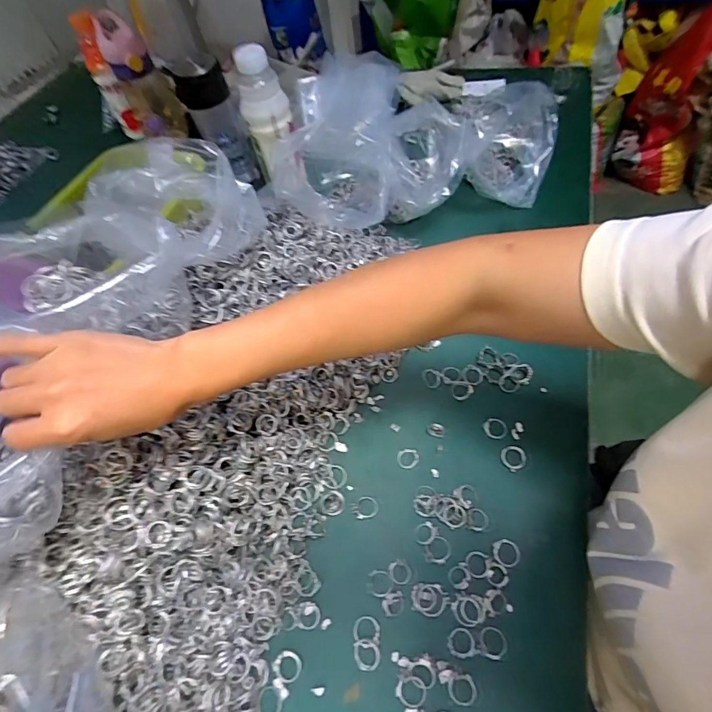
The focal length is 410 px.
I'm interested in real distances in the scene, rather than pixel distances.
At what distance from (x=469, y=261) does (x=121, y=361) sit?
0.234m

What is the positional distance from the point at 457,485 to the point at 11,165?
98.7cm

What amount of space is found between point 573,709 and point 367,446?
10.12 inches

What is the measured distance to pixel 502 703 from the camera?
307 mm

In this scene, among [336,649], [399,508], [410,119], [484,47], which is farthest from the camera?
[484,47]

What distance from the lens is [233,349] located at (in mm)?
279

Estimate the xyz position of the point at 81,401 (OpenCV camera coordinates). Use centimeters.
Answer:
(-16.4, 2.7, 24.4)

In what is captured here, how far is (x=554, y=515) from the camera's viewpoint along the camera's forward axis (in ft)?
1.254

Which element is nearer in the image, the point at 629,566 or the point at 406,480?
the point at 629,566

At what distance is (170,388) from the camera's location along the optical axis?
0.267 meters

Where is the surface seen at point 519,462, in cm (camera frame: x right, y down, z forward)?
(15.8, 10.3, 39.6)

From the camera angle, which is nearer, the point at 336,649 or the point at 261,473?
the point at 336,649

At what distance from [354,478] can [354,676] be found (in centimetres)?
15.8

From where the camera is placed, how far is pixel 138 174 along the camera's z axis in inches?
17.06

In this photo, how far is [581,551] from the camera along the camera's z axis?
37.2 cm

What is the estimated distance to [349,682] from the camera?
12.87 inches

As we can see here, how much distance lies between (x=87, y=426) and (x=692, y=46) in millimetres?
1817

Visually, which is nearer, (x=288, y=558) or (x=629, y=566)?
(x=629, y=566)

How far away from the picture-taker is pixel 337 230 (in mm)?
501

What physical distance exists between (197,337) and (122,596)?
0.209 metres

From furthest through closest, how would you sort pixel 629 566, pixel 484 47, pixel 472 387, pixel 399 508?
pixel 484 47 > pixel 472 387 > pixel 399 508 > pixel 629 566

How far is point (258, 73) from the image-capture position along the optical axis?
53.9cm

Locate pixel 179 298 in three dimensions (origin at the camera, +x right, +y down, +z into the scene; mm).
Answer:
(-167, -54, 388)
